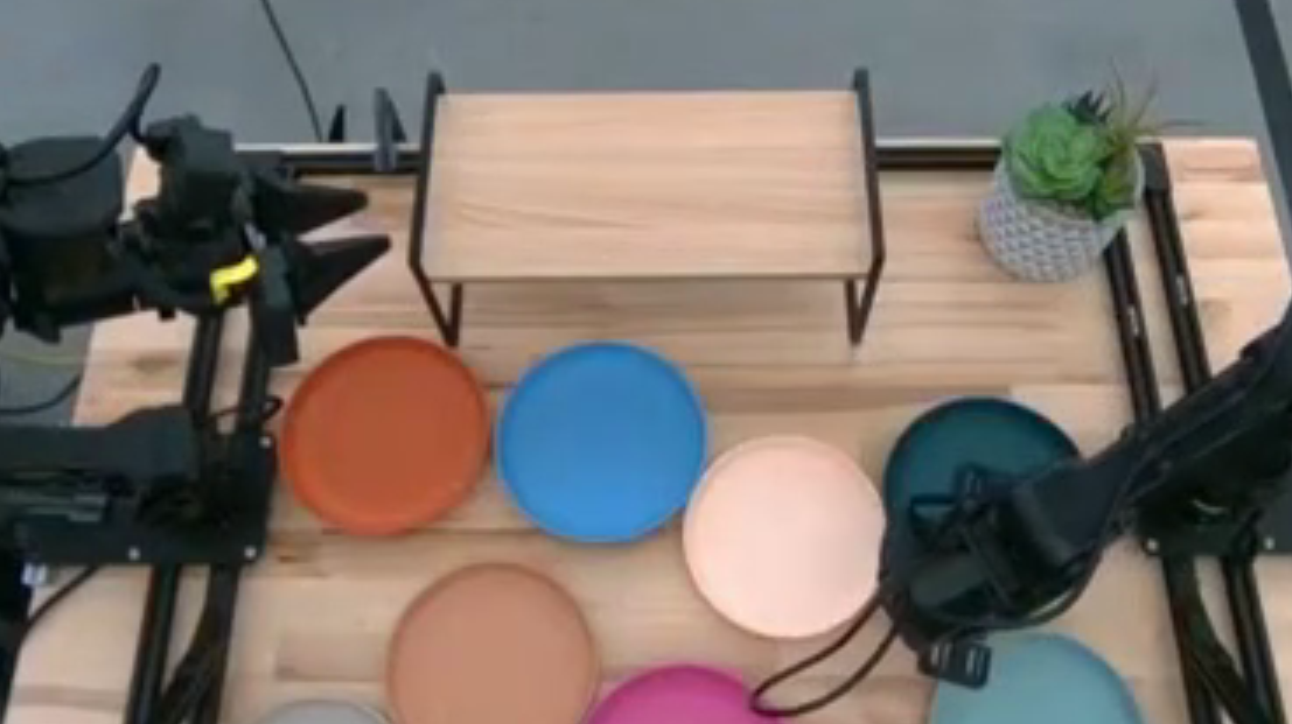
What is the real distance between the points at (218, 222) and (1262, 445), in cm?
75.9
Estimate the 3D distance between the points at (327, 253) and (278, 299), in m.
0.07
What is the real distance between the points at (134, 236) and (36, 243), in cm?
7.6
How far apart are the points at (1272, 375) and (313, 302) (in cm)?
59.1
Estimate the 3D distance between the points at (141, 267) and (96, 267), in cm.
3.5
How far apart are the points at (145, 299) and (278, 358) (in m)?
0.09
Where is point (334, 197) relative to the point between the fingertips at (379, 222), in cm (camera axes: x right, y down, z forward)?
-3.1, -1.7, 0.1
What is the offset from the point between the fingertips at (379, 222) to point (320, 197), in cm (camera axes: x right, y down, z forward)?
-3.9, -1.6, -0.3
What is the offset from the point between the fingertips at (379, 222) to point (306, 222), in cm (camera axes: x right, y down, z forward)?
-5.2, -0.1, 0.6
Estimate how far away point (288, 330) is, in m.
0.66
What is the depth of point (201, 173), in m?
0.64
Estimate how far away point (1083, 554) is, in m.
0.73
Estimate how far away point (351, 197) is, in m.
0.76
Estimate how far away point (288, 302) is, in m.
0.64
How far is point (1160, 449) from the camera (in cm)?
70.8
